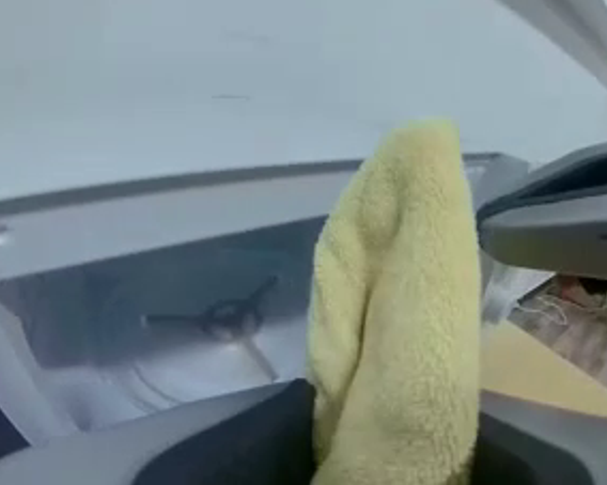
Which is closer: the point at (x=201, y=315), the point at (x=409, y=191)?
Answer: Comparing the point at (x=201, y=315) and the point at (x=409, y=191), the smaller distance from the camera belongs to the point at (x=409, y=191).
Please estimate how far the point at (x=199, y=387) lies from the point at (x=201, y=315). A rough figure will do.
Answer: The real-world distance between the point at (x=199, y=387) and the point at (x=201, y=315) is approximately 0.09 metres.
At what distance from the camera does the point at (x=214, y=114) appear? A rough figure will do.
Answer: Along the camera's viewing axis, the point at (x=214, y=114) is 0.49 metres out.
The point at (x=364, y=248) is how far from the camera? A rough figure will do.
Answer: In this image, the depth of the point at (x=364, y=248) is roughly 0.10 metres.
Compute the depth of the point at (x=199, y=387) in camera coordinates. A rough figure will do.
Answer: The picture puts the point at (x=199, y=387) at a depth of 0.27 metres.
